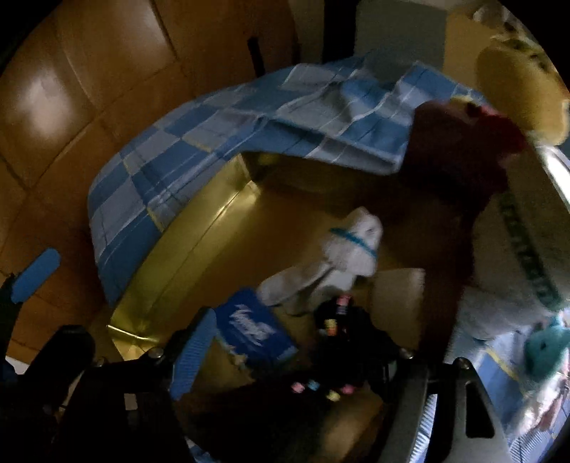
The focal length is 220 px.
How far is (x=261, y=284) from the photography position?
0.677 feet

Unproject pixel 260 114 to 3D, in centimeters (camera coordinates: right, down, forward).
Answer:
(-4.3, -28.4, 40.1)

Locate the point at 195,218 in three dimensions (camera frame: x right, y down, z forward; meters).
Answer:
(-0.102, -0.036, 0.246)

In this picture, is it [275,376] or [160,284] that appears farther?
[160,284]

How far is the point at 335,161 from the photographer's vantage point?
11.37 inches

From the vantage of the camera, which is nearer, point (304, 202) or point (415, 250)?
point (415, 250)

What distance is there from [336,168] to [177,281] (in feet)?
0.728

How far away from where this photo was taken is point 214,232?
265 mm

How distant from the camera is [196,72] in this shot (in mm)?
660

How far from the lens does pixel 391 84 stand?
36.9cm

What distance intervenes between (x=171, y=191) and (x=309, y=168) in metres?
0.243

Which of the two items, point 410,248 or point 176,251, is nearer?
point 410,248

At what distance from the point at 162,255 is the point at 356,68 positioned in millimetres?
710

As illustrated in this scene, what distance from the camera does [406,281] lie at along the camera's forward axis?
0.485 ft

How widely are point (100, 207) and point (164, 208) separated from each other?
0.252 m

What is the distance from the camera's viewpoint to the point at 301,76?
19.80 inches

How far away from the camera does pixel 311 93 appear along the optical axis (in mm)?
436

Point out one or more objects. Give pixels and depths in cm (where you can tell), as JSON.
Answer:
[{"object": "yellow giraffe plush", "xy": [520, 93]}, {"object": "blue tissue pack", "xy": [255, 331], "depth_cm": 16.5}, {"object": "teal soft toy", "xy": [545, 349]}]
